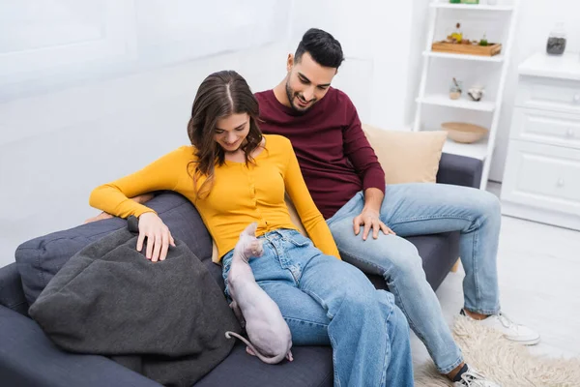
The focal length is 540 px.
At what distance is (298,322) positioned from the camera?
1.33 metres

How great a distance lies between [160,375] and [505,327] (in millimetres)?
1284

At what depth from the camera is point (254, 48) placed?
2580 mm

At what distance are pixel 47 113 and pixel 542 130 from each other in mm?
2266

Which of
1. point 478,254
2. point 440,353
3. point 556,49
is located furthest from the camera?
point 556,49

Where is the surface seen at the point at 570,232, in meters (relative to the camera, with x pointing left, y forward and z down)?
(-1.45, 2.82, 0.20)

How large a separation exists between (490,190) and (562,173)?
1.91ft

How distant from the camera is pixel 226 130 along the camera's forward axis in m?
1.48

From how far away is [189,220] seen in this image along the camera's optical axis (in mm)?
1588

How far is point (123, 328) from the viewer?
116 centimetres

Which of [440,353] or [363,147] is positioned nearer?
[440,353]

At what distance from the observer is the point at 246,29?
2.45 metres

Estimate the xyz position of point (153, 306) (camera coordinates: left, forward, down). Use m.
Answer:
(0.31, 1.22, 0.25)

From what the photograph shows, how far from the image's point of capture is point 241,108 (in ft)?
4.82

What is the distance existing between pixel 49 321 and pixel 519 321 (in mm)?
1712

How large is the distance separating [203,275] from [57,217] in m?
0.72

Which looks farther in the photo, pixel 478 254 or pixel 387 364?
pixel 478 254

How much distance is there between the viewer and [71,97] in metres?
1.75

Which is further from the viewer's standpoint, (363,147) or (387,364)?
(363,147)

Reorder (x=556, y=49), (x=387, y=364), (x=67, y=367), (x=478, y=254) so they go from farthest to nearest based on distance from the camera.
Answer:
(x=556, y=49)
(x=478, y=254)
(x=387, y=364)
(x=67, y=367)

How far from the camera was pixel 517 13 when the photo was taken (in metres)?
2.94

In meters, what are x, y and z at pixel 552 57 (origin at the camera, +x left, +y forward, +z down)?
(-1.38, 2.86, -0.71)

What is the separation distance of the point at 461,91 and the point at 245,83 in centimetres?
210
